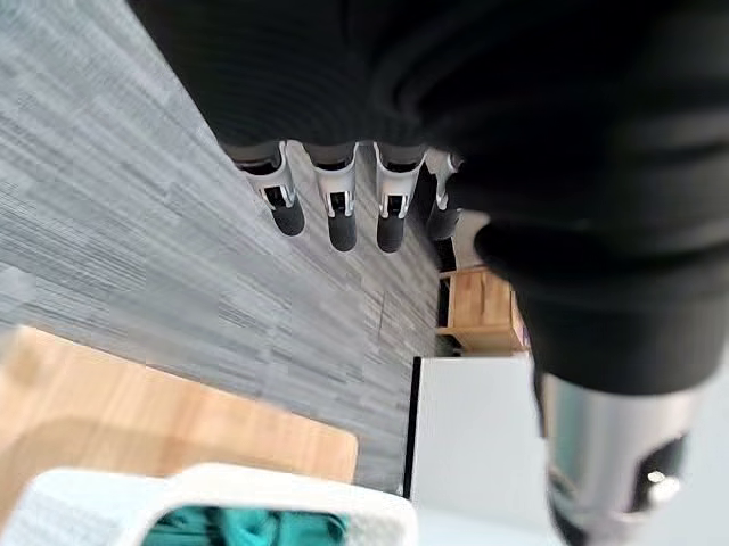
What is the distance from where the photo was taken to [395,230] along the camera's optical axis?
182mm

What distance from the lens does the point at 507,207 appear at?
5.6cm

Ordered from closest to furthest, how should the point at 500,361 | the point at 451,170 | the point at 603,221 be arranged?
the point at 603,221 → the point at 451,170 → the point at 500,361

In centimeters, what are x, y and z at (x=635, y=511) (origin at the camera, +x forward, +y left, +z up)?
(7.0, -5.1, -4.3)

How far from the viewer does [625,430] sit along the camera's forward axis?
6.3 cm

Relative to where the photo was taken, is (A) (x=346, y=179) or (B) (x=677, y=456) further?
(A) (x=346, y=179)

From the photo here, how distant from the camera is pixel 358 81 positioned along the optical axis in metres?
0.060

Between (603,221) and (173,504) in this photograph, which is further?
(173,504)

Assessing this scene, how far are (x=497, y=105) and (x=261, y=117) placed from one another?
0.164ft

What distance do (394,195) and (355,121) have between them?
82 mm

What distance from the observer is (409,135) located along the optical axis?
0.232ft

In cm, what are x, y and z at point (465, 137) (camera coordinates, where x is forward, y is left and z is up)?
(5.5, -1.4, 2.4)

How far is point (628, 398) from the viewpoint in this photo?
6.1 cm

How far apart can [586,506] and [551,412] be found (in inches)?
0.85

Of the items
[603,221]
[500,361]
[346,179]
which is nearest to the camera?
[603,221]

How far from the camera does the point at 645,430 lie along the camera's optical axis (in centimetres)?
6.2

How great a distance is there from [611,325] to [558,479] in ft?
0.138

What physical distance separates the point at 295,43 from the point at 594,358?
7.0cm

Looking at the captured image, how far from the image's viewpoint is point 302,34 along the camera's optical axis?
5.4 centimetres

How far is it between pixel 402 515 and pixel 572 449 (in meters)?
0.281

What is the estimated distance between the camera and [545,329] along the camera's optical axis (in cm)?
6.5

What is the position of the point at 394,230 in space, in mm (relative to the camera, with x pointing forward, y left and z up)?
(181, -12, 33)

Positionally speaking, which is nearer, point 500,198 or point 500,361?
point 500,198
